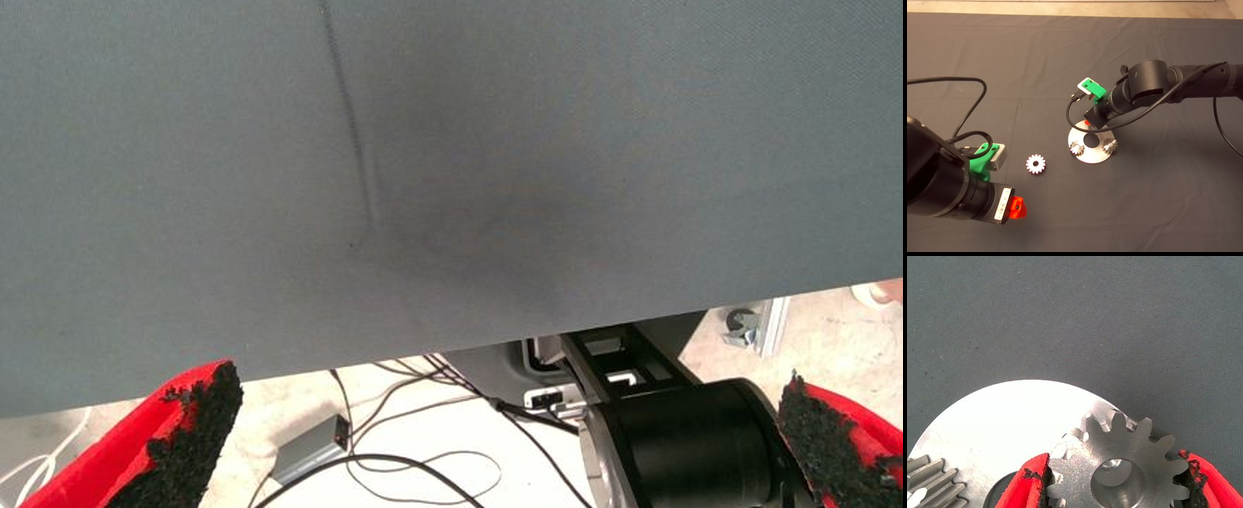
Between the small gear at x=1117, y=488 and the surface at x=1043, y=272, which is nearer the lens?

the small gear at x=1117, y=488

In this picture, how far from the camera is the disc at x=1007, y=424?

around 13.7 cm

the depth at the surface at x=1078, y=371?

around 14.3 cm

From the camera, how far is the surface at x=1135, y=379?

around 14.1 cm

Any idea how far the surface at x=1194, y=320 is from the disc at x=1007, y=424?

around 10.4 cm

